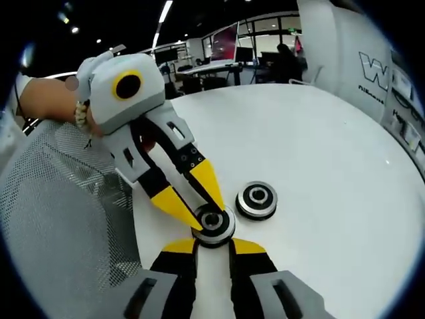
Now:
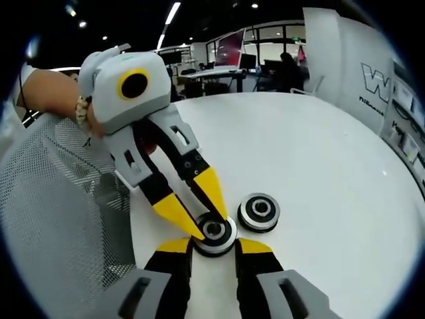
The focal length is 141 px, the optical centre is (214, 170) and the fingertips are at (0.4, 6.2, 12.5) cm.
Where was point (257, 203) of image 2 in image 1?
[255, 190]
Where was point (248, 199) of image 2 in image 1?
[245, 188]
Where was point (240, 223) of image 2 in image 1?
[238, 211]
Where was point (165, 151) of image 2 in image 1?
[163, 147]
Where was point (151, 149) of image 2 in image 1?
[150, 146]
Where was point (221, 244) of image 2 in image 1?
[219, 234]
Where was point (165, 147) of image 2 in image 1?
[163, 143]
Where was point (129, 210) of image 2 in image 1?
[132, 207]
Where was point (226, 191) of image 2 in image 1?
[223, 182]
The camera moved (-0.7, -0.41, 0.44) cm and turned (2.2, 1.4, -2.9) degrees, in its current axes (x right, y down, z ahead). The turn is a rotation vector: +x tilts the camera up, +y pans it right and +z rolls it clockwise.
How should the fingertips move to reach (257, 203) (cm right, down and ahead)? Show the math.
In image 1: (255, 190)
Lens distortion: small
With the camera's turn undone = (255, 190) rotated by (-2.2, -1.4, 2.9) degrees = (250, 197)
Shift in x = 250 - 257 = -7 px, too small to triangulate
Depth ≈ 13.3 cm
Right of the camera ≈ 4.4 cm
Down from the camera ≈ 3.3 cm
From the fingertips = (right, down, depth) - fingertips = (4.4, 3.3, 13.3) - (0.4, 6.2, 12.5) = (4.0, -2.9, 0.8) cm
Is that point where the fingertips would close? no
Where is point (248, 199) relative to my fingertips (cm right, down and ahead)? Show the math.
In image 1: (245, 188)
Lens distortion: small
With the camera's turn undone = (245, 188) rotated by (-2.2, -1.4, 2.9) degrees = (240, 195)
Shift in x = 240 - 248 = -8 px, too small to triangulate
Depth ≈ 14.0 cm
Right of the camera ≈ 3.5 cm
Down from the camera ≈ 3.1 cm
From the fingertips = (right, down, depth) - fingertips = (3.5, 3.1, 14.0) - (0.4, 6.2, 12.5) = (3.1, -3.1, 1.5) cm
Is that point where the fingertips would close? no
